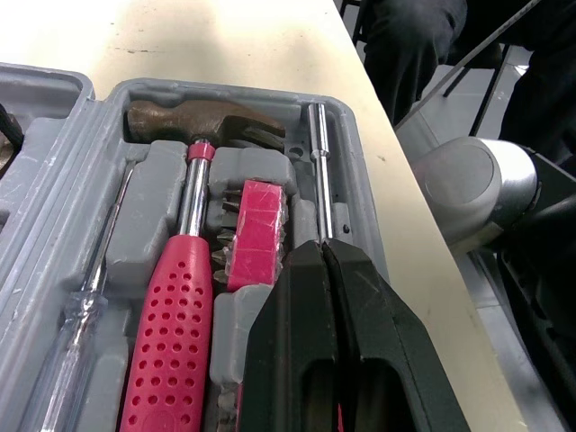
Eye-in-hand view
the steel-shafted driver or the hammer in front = the hammer
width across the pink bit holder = 0.7 inches
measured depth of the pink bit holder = 5.2 inches
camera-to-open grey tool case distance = 6.5 inches
